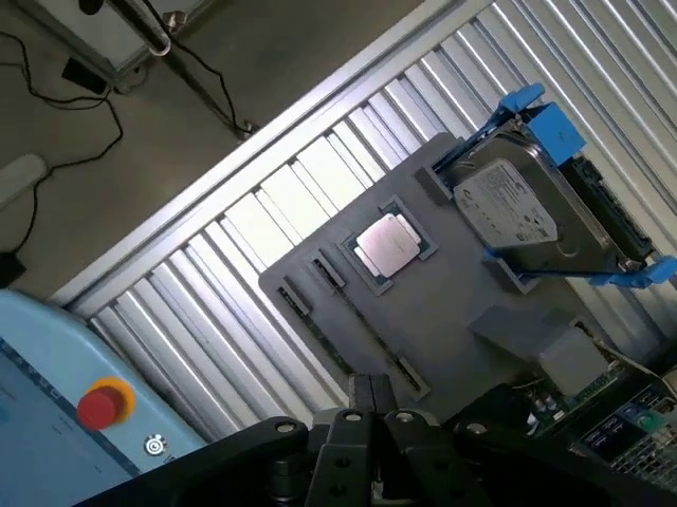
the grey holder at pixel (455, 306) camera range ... 35.3 centimetres
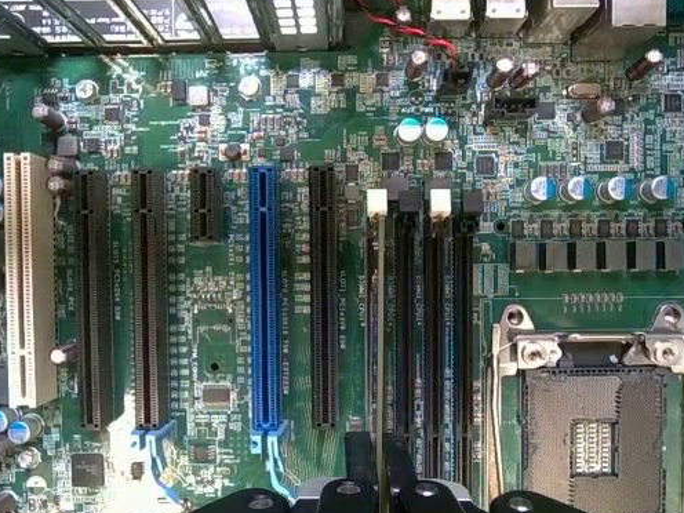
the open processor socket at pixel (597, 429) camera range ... 19.0 centimetres
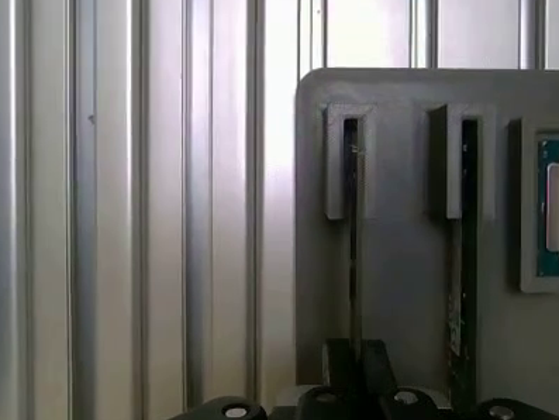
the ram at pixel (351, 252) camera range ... 18.4 centimetres
